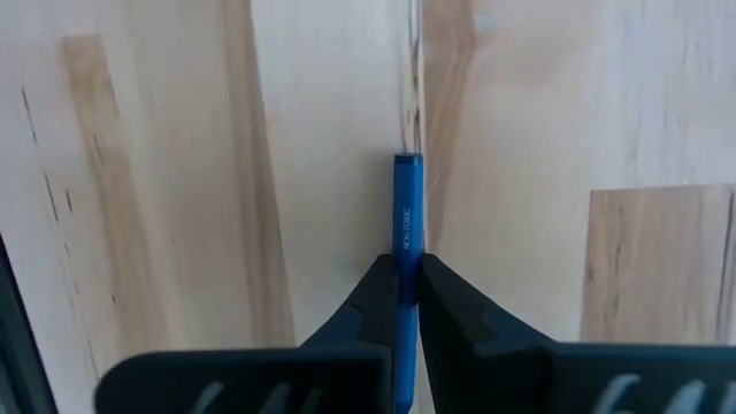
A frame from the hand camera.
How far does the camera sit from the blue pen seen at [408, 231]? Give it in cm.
8.8 centimeters.
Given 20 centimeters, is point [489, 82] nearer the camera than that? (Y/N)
Y.
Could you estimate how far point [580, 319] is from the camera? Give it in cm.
9.6 centimeters.
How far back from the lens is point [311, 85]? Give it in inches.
3.3 inches.
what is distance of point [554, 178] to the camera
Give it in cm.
8.7 centimeters.
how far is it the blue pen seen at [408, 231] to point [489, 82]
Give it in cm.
3.8 centimeters.
